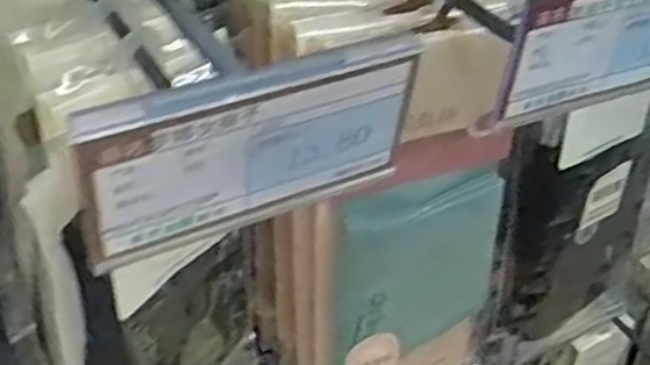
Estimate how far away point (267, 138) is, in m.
0.186
